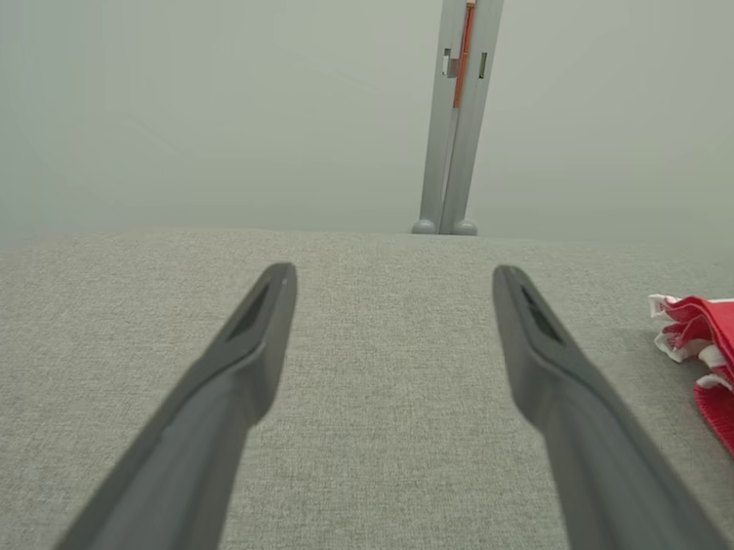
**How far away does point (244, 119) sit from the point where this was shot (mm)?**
675 millimetres

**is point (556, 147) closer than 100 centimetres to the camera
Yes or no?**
yes

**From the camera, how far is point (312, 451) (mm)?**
234 millimetres

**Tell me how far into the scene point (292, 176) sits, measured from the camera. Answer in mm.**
722 millimetres

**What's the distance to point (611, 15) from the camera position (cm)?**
62 centimetres

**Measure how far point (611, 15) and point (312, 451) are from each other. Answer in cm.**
69 centimetres

